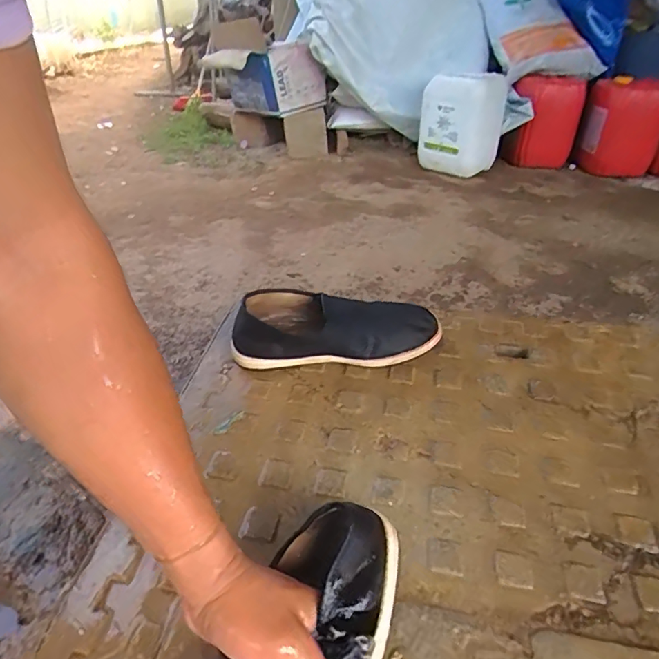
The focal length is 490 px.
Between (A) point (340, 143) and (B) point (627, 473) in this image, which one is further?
(A) point (340, 143)

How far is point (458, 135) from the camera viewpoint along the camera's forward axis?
2110 mm

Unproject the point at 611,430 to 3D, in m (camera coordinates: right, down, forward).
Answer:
(0.291, 0.104, 0.507)

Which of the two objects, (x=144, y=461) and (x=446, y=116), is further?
(x=446, y=116)

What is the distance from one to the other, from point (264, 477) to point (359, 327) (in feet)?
0.68

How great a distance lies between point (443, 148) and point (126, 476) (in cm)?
211.3

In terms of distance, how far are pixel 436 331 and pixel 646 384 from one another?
238 mm

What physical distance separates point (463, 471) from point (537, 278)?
98.8 cm

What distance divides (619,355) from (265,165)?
6.782 feet

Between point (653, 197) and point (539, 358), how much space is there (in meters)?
1.30

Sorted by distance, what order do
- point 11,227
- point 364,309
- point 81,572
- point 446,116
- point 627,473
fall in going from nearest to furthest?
point 11,227 → point 81,572 → point 627,473 → point 364,309 → point 446,116

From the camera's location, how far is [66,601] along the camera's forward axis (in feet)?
1.27

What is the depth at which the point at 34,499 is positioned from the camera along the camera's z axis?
2.438 ft

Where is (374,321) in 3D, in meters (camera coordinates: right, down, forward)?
(0.053, -0.009, 0.587)

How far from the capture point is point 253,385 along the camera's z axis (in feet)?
1.89

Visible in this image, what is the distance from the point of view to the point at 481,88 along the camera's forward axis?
1.93 meters

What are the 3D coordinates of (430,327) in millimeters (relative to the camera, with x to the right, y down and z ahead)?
(121, -2, 589)

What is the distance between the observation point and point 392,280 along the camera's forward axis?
50.43 inches

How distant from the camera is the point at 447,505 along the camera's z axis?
0.45m

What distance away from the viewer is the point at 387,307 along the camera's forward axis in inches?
23.74

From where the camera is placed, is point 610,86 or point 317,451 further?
point 610,86

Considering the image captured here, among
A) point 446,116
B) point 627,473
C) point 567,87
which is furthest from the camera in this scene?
point 446,116

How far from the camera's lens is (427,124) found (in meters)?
2.28
